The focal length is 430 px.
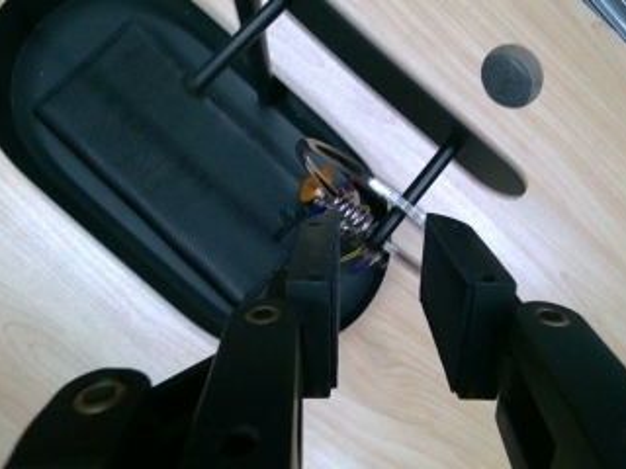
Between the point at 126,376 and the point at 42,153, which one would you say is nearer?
the point at 126,376

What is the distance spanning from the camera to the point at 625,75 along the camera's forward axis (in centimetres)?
31.2

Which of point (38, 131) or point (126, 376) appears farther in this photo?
point (38, 131)

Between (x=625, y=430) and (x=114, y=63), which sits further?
(x=114, y=63)

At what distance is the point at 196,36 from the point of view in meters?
0.302

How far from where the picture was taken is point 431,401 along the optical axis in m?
0.308

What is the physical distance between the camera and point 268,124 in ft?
0.994

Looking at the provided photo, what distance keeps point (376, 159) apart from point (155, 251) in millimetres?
168

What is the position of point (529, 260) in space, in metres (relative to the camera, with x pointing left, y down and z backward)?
(-0.165, 0.020, -0.311)

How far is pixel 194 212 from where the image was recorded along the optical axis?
0.287m

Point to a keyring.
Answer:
[349,186]

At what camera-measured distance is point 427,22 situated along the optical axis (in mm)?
308

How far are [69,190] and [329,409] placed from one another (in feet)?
0.774

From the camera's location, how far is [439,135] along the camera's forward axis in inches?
5.02

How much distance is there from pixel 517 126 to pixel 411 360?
194mm

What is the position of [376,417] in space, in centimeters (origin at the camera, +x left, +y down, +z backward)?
(-4.7, 13.4, -30.7)

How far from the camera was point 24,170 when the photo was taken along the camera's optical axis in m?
0.284

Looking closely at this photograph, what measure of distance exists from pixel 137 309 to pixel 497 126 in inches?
11.54
